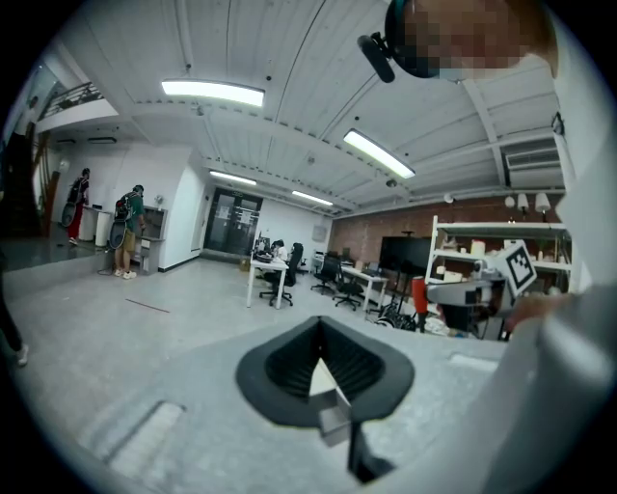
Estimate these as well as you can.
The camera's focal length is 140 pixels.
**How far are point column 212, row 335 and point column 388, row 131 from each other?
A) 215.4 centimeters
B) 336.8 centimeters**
B

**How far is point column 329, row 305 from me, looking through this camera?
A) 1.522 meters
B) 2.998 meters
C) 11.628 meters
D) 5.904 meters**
B

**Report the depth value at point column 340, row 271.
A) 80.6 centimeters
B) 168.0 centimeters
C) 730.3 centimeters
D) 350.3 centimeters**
D

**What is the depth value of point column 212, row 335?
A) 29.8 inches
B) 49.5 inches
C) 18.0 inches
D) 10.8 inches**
B

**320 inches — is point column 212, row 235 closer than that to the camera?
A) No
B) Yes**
B

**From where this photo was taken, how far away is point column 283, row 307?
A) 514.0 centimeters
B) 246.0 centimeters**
B

